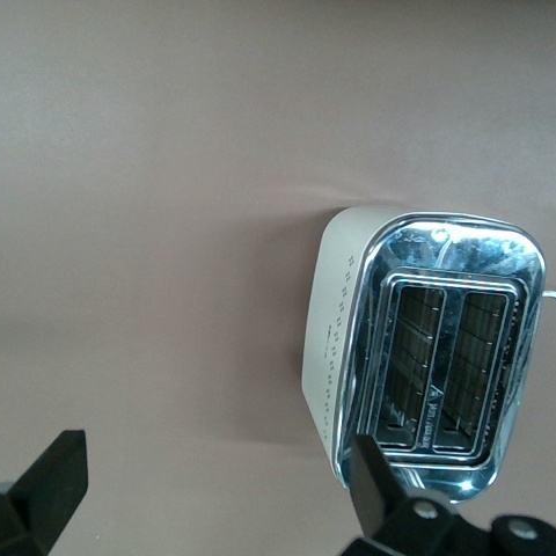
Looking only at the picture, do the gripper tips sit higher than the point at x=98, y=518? yep
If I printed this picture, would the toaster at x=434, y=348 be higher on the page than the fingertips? yep
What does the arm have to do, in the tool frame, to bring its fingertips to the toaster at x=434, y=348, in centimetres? right: 16.4, down: 2.0 and forward: 20.3
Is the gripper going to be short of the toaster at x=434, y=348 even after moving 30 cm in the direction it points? nope
